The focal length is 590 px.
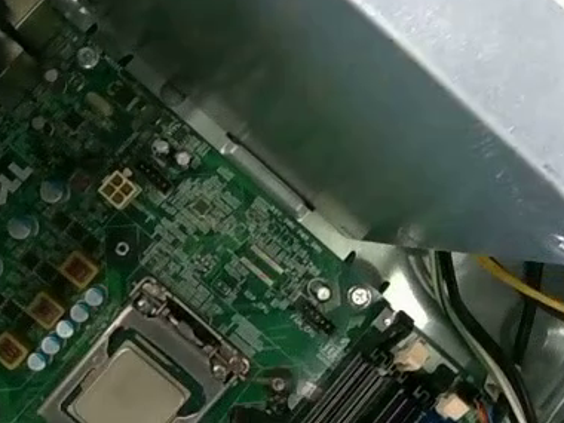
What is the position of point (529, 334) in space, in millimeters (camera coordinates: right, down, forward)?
(97, 49, 241)

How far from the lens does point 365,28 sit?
81 millimetres

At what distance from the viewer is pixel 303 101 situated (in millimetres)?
128

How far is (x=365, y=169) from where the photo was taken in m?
0.138

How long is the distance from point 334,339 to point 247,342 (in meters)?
0.033

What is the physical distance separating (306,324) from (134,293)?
2.53 inches

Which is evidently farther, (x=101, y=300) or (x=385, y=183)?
(x=101, y=300)

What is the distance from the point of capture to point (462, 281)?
0.242 m

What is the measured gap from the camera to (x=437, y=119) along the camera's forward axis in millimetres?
89

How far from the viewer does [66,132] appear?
0.207 meters

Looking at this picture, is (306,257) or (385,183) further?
(306,257)

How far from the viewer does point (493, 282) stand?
0.244 m

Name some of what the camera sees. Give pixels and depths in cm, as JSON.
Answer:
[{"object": "big grey metal box", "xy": [420, 27], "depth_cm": 7.9}, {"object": "socket", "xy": [183, 334], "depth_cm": 20.9}]

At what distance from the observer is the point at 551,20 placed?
0.267 feet

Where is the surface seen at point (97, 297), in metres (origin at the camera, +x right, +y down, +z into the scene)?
(-0.064, 0.030, 0.200)

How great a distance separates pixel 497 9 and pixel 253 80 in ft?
0.236

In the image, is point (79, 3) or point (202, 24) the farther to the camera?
point (79, 3)
